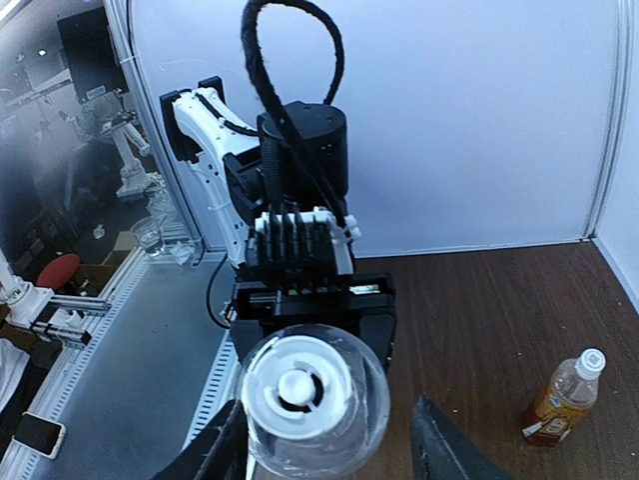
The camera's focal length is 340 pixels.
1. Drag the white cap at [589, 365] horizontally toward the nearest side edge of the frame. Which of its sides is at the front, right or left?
Right
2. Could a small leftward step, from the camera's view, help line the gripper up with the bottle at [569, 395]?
No
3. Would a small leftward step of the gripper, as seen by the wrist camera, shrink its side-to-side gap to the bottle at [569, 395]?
No
